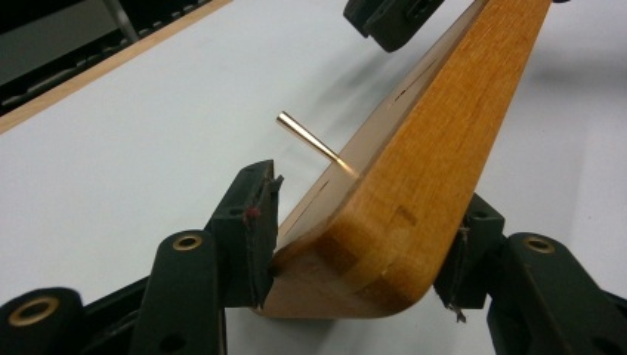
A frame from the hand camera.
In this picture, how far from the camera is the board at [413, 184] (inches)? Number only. 2.6
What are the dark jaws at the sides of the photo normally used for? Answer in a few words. Gripping and holding objects.
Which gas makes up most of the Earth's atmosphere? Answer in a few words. Nitrogen.
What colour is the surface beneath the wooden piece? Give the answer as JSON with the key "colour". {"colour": "white"}
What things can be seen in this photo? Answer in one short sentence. A wooden piece with a thin metal peg sticking out of it, dark gripper fingers, and a pale work surface with a wooden edge.
